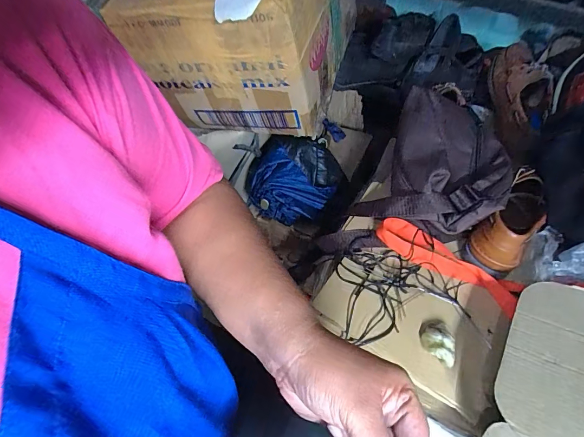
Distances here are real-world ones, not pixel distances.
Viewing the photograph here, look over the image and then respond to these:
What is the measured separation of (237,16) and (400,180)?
291mm

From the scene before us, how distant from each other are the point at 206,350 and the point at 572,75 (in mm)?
761

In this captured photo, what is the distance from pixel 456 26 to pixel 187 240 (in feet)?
2.79

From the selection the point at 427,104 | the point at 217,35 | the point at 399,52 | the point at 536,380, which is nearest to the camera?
the point at 536,380

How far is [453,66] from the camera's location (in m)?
0.78

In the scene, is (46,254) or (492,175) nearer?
(46,254)

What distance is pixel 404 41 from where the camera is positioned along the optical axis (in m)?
0.73

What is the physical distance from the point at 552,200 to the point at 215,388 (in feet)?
1.59

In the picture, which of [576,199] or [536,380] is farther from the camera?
[576,199]

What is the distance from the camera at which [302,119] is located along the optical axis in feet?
1.62

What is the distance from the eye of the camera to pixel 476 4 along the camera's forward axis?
694mm

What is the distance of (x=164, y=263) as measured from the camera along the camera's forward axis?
0.777ft

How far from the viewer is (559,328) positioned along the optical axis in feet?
1.15

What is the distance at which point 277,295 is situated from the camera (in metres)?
0.26

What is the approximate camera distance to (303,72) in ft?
1.43

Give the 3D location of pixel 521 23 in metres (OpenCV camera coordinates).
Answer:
(0.486, -0.413, 0.735)

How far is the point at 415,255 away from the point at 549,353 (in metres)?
0.17

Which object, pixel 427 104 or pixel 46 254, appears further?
pixel 427 104

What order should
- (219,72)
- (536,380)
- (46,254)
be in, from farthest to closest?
(219,72) > (536,380) > (46,254)

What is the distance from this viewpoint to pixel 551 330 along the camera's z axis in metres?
0.35

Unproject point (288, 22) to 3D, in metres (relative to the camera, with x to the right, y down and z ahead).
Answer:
(-0.004, -0.209, 0.370)

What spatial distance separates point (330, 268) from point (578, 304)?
0.27 metres

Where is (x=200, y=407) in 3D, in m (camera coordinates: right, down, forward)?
(-0.064, 0.133, 0.244)
